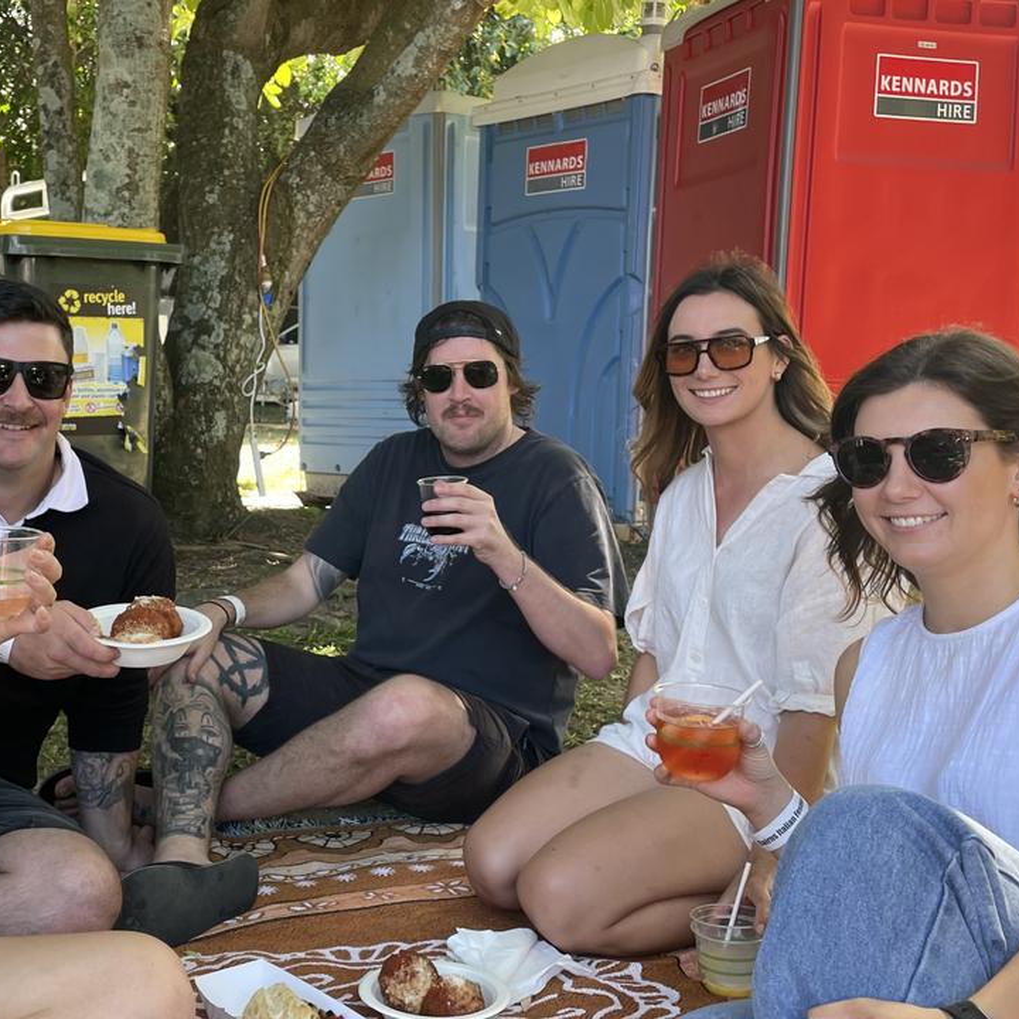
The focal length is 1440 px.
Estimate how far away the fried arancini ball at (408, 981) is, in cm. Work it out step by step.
Edges: (408, 950), (408, 1013)
Physical size ≈ 12.0 cm
Size in pixels = 1013 - 950 = 63 px
Depth = focal length · physical size / size in pixels = 1440 · 12.0 / 63 = 274.3 cm
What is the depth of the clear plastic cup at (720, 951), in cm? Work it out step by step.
Edges: (725, 903), (725, 999)
Physical size ≈ 19.5 cm
Size in pixels = 999 - 903 = 96 px
Depth = focal length · physical size / size in pixels = 1440 · 19.5 / 96 = 292.5 cm
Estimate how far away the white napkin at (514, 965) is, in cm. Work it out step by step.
Edges: (446, 940), (584, 969)
Physical size ≈ 30.8 cm
Size in pixels = √((584 - 446)² + (969 - 940)²) = 141 px
Depth = focal length · physical size / size in pixels = 1440 · 30.8 / 141 = 314.6 cm
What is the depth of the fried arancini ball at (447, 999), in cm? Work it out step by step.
Edges: (419, 1004), (485, 1004)
Physical size ≈ 12.5 cm
Size in pixels = 485 - 419 = 66 px
Depth = focal length · physical size / size in pixels = 1440 · 12.5 / 66 = 272.7 cm
